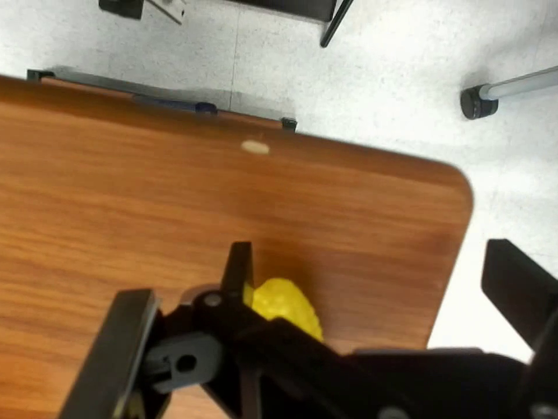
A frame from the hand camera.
<question>At what distance from the camera does the maize at column 285, row 306 appear?</question>
<answer>15.8 cm</answer>
<question>Which is further off, pixel column 267, row 177 or pixel column 116, row 77?</question>
<answer>pixel column 116, row 77</answer>
<question>Quick one: pixel column 238, row 20 or pixel column 395, row 192, which is farther out from the camera?</question>
<answer>pixel column 238, row 20</answer>
<question>Checking: how far is pixel column 168, row 297 from my camera right now?</question>
<answer>17.9 cm</answer>
<question>Would you say pixel column 518, row 32 is behind pixel column 38, row 195, depth-wise, from the camera's view? (Y/N)</question>
<answer>Y</answer>
